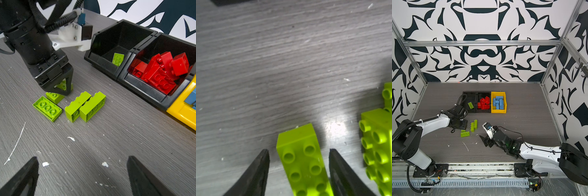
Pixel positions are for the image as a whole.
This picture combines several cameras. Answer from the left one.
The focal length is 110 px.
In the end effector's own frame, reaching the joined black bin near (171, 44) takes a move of 0.242 m right, 0.077 m up and 0.264 m forward.
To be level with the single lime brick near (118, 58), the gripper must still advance 0.304 m.
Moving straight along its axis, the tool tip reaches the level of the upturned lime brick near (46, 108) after 0.156 m.
